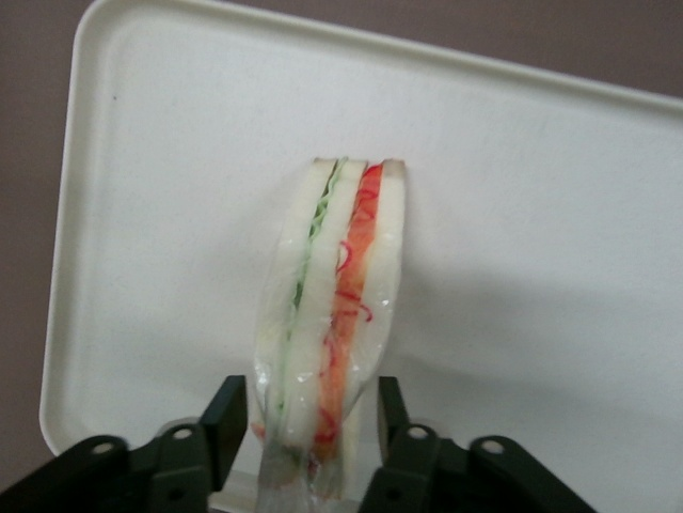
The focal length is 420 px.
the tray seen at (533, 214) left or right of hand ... Right
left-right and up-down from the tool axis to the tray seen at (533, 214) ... Right by 10.7cm, up by 6.8cm
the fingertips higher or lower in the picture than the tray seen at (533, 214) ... Lower
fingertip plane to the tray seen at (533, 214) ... 5.5cm
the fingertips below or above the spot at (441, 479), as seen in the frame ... Above
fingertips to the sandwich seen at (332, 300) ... 3.9cm
